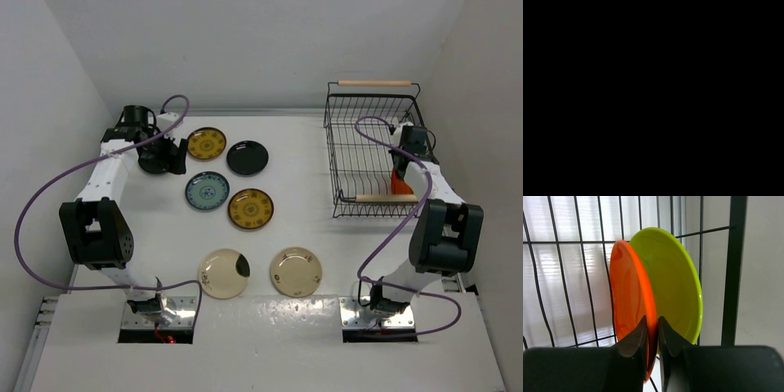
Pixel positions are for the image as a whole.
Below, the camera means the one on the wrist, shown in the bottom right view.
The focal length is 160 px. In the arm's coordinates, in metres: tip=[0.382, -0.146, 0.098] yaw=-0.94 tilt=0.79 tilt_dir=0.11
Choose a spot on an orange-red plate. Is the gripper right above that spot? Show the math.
Orange-red plate: pixel (631, 306)
Where the gripper would land: (639, 310)
Error right in the image: about -0.004 m
Error up in the image: about 0.000 m
Image right, in the arm's axes = (cos(yaw), sin(yaw)) = (cos(-0.94), sin(-0.94)) = (0.590, -0.808)
Image up, in the arm's axes = (-sin(yaw), cos(yaw)) = (0.808, 0.590)
Move = error right * image right + error up * image up = -0.004 * (0.590, -0.808) + 0.000 * (0.808, 0.590) = (-0.002, 0.003) m
Goal = tip + move = (0.382, -0.146) + (-0.002, 0.003) = (0.380, -0.143) m
Length of the move = sqrt((-0.002)^2 + 0.003^2) = 0.004 m
Lined up (within 0.02 m)? 0.004 < 0.02, so yes
